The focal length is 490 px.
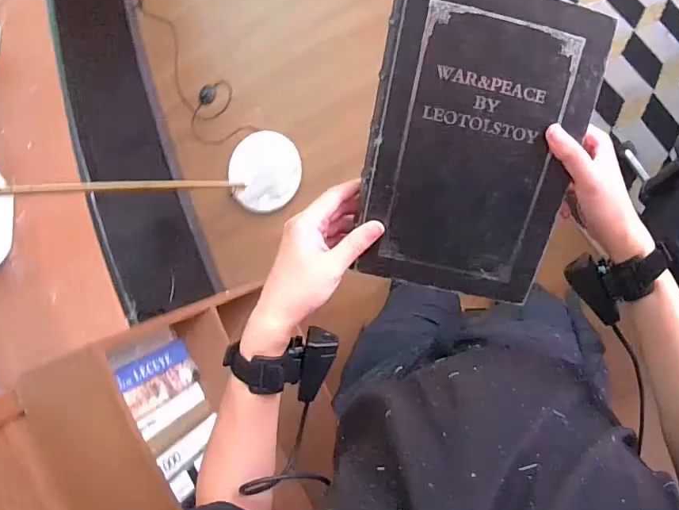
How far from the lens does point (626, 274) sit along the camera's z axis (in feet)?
1.187

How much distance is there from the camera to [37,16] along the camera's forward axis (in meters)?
1.192

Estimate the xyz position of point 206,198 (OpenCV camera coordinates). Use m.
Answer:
(-0.452, -0.185, 1.599)

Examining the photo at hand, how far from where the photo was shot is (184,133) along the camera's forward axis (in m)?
1.595

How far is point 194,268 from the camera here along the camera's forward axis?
1482mm

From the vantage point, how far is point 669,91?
1.122 metres

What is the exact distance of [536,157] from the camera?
362 millimetres

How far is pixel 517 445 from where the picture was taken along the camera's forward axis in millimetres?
289

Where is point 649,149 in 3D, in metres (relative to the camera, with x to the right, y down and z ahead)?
(0.856, -0.284, 1.130)

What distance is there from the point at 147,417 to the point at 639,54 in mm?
1532

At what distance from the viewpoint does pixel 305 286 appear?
1.323 ft

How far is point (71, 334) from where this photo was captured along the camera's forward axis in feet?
3.991

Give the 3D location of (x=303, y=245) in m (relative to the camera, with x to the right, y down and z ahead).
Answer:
(-0.030, -0.008, 0.404)
